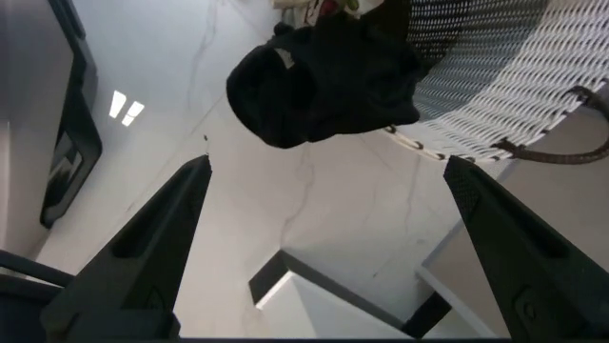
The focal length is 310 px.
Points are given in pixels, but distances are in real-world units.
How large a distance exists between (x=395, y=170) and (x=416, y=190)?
0.448 feet

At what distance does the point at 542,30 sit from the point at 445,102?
7.80 inches

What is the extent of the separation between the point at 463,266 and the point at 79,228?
1.25m

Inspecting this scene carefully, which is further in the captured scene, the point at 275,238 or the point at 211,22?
the point at 275,238

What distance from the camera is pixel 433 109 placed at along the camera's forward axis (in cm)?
55.4

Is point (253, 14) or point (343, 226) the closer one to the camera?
point (253, 14)

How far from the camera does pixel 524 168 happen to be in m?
1.16

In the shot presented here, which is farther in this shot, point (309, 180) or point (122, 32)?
point (309, 180)

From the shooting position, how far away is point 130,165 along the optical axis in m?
0.71

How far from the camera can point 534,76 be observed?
19.43 inches

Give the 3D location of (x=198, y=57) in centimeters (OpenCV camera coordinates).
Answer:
(-22.6, -24.7, 66.4)

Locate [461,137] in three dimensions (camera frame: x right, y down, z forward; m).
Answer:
(0.230, -0.049, 0.444)

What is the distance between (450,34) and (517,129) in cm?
35.6

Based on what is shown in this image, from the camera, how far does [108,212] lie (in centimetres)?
74.0

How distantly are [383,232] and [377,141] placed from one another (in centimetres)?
36.0

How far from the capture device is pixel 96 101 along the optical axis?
2.091ft

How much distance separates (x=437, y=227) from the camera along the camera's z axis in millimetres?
1191

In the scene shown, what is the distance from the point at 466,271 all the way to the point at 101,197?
1.21m

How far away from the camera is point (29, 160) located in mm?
448

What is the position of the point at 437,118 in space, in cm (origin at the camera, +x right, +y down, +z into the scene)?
(22.5, -8.9, 51.4)

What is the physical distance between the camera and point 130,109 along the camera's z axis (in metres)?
0.66
